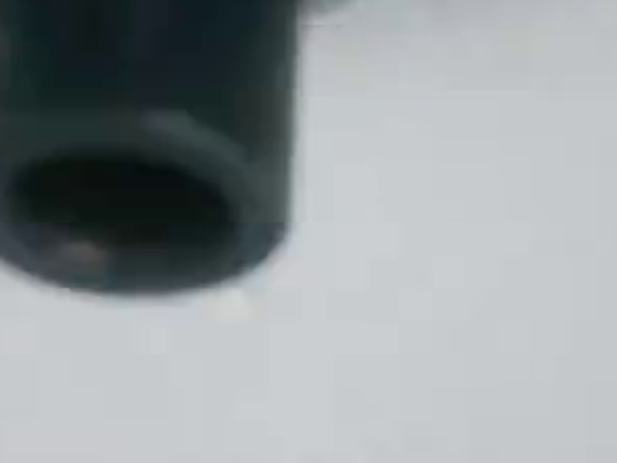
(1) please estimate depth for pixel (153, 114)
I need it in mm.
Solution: 97
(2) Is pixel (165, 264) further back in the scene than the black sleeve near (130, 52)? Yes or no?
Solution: Yes.
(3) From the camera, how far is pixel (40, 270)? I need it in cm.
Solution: 11.7
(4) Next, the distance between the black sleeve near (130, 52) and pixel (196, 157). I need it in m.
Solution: 0.013
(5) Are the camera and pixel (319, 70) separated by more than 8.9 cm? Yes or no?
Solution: Yes.
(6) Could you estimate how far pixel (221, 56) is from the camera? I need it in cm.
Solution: 10.1
